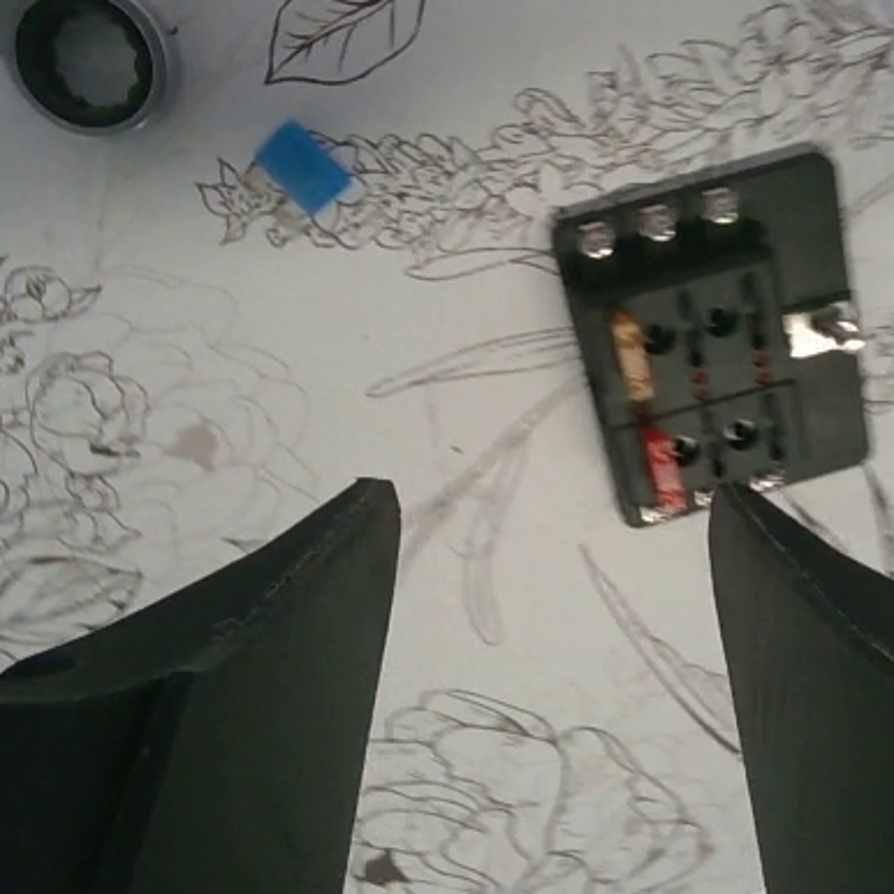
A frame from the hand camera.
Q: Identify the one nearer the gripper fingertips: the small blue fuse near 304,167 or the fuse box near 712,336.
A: The fuse box.
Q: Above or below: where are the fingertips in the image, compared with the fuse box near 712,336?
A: Below.
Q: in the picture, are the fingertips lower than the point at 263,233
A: Yes.
